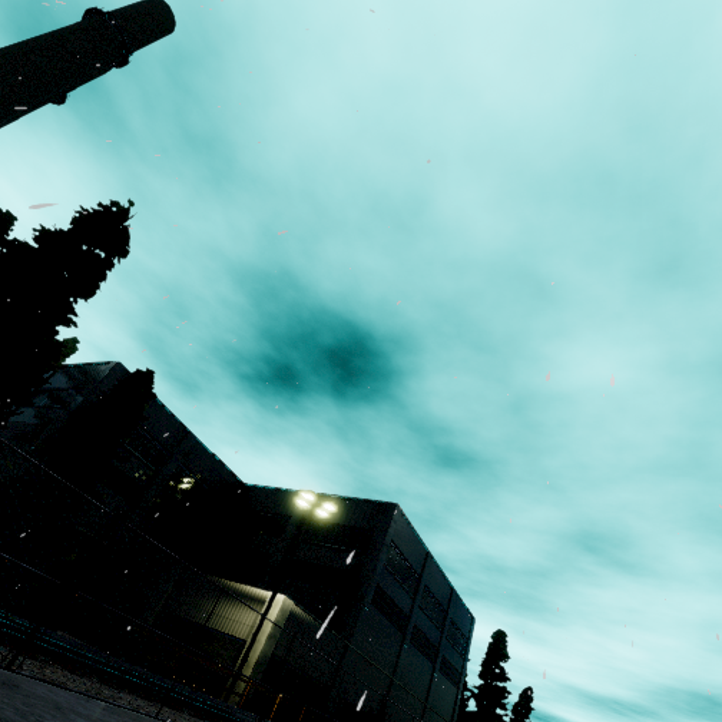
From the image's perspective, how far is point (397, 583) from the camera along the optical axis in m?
33.8

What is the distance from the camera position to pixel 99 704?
18.3ft

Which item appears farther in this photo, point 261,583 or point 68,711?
point 261,583

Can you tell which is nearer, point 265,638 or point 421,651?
point 265,638

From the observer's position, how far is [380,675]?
3106 centimetres

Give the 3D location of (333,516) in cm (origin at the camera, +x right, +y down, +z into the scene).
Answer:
(-211, 1290, 3571)

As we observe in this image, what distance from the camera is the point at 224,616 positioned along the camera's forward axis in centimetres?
2385

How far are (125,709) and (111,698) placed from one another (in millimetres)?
1062

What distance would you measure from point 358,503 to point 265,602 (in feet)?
43.8

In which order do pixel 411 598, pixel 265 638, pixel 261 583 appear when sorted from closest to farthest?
pixel 265 638, pixel 261 583, pixel 411 598

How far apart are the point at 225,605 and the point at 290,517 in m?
13.2

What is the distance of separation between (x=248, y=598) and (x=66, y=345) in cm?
2023

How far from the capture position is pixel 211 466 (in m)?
39.7

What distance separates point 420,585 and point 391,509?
8.52 m

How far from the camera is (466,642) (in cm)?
4606

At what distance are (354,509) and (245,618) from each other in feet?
44.0

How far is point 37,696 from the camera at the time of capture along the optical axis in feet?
14.4

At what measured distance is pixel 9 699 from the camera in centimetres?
376

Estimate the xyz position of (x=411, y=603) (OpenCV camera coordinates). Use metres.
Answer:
(4.22, 20.22, 35.71)

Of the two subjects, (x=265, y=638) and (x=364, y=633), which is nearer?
(x=265, y=638)

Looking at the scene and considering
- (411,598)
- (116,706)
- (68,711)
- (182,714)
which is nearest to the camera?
(68,711)

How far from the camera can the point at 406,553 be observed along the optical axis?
116ft

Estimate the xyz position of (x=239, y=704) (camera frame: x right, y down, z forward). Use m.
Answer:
(-5.50, 16.04, 20.18)
